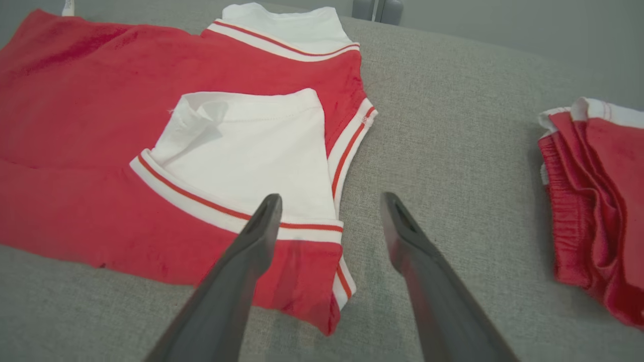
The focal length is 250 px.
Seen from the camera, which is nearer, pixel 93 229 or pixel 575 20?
pixel 93 229

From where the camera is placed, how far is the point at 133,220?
16.1 cm

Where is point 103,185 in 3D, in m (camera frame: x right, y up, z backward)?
(-0.156, -0.004, -0.173)

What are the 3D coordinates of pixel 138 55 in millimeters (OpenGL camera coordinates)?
(-178, 122, -234)

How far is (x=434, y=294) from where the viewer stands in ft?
0.213

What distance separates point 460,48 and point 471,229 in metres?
0.215

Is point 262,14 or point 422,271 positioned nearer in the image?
point 422,271

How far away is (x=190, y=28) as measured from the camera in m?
0.276

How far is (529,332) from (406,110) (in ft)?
0.612

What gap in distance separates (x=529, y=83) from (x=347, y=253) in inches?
10.29

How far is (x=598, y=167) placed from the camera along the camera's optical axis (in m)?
0.153

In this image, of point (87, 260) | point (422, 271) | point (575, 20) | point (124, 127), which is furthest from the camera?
point (575, 20)

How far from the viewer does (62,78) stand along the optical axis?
0.741 feet

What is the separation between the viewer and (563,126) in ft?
0.587

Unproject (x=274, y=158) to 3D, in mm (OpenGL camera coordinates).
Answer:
(-35, 16, -187)

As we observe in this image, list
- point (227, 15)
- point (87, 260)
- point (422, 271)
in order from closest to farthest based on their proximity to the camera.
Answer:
point (422, 271), point (87, 260), point (227, 15)

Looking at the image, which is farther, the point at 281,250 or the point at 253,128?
the point at 253,128

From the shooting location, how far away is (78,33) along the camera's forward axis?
0.780 ft

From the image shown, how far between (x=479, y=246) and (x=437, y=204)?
0.040 meters

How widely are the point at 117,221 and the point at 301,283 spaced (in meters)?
0.128

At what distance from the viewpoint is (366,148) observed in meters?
0.206

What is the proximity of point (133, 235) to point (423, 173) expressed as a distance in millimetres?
211

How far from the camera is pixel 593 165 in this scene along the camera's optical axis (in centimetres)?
15.6
